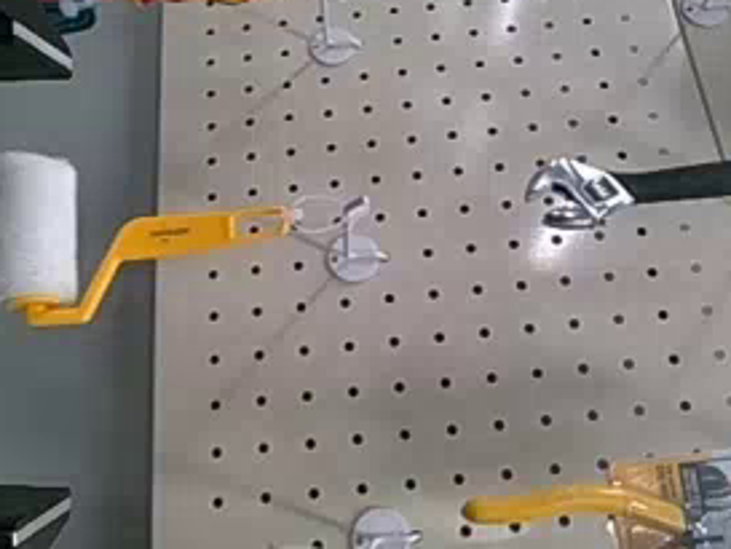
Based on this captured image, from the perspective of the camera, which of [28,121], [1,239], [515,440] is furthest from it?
[28,121]

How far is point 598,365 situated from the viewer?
364 mm

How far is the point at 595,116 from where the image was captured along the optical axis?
1.378ft

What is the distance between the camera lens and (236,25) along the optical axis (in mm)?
454

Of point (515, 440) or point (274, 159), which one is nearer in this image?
point (515, 440)

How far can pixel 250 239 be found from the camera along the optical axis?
1.276 feet

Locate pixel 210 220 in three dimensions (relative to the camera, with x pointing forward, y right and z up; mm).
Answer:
(308, -83, 29)

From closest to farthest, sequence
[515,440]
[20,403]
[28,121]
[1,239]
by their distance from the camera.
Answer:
[1,239] < [515,440] < [20,403] < [28,121]

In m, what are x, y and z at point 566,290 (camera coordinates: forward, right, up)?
(0.380, 0.130, -0.011)

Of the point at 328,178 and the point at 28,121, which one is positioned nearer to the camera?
the point at 328,178

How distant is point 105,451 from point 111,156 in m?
0.229

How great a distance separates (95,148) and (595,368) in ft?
1.339

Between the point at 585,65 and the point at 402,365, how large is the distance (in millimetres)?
263

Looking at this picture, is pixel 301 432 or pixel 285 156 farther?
pixel 285 156

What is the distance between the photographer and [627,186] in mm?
305

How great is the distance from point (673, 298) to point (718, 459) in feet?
0.439

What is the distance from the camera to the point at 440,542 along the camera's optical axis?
333 millimetres

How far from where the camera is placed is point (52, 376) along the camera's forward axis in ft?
1.333

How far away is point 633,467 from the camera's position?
0.267m

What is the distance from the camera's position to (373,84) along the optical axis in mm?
432

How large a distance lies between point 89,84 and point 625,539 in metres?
0.500

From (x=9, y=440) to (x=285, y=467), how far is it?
0.206m

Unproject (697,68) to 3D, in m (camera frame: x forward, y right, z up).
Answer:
(0.432, 0.244, 0.152)
